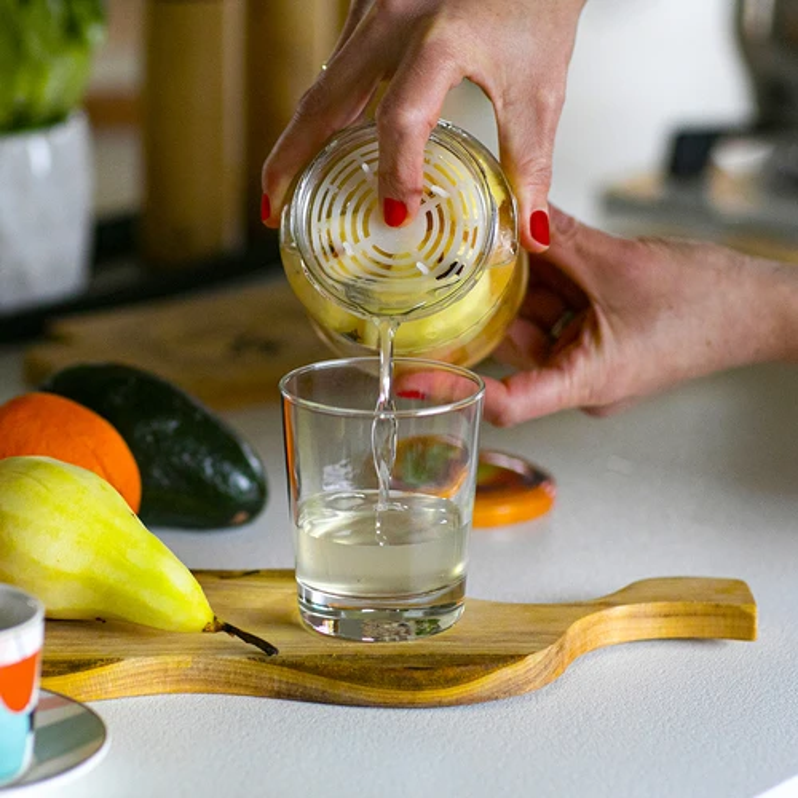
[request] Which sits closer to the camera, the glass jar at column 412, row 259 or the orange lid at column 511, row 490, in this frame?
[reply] Looks like the glass jar.
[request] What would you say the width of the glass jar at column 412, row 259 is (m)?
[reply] Just about 0.098 meters.
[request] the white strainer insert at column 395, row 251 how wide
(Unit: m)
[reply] The white strainer insert at column 395, row 251: about 0.071 meters.
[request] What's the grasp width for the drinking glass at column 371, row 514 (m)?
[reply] Somewhere near 0.068 meters.
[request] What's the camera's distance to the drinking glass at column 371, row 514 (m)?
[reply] Its depth is about 0.826 meters.
